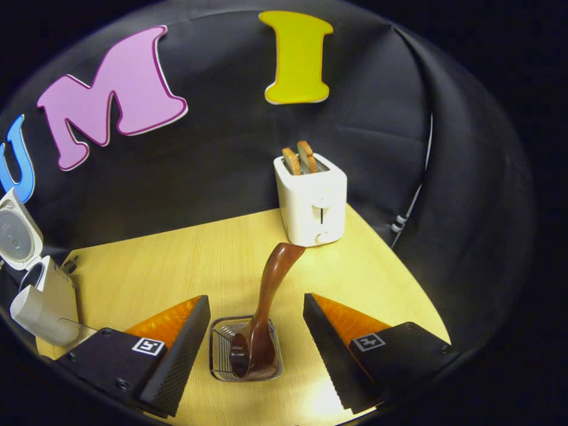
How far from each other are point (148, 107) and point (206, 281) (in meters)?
0.42

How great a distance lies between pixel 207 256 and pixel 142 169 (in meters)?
0.28

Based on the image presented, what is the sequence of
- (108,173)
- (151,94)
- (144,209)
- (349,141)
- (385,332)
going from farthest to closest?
(349,141) > (144,209) > (108,173) > (151,94) > (385,332)

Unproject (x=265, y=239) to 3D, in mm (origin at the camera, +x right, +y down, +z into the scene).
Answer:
(-44, 72, 455)

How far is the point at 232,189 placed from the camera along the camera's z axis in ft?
1.57

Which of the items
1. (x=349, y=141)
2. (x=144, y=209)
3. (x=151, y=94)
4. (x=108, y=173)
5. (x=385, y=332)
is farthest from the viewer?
(x=349, y=141)

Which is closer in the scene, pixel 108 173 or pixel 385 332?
pixel 385 332

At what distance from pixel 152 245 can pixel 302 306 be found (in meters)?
0.45

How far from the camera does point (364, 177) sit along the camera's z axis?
53.6cm

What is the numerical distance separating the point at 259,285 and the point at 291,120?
41.5 cm

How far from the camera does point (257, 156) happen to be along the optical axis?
0.44 m

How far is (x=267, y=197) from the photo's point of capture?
53.9 centimetres

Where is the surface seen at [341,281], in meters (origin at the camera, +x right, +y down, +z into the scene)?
(0.114, 0.144, 0.328)

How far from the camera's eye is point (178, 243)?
0.46 meters

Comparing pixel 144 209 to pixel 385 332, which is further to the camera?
pixel 144 209

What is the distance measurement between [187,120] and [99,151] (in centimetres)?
21.7

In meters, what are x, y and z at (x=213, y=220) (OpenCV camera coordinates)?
(-0.206, 0.026, 0.530)

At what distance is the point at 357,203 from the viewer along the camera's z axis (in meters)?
0.60

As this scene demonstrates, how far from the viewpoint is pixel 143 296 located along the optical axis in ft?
0.98

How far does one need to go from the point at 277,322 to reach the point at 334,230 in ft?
0.78

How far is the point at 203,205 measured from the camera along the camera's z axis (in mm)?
478

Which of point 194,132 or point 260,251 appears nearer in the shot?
point 194,132

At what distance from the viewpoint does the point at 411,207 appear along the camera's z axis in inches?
21.57
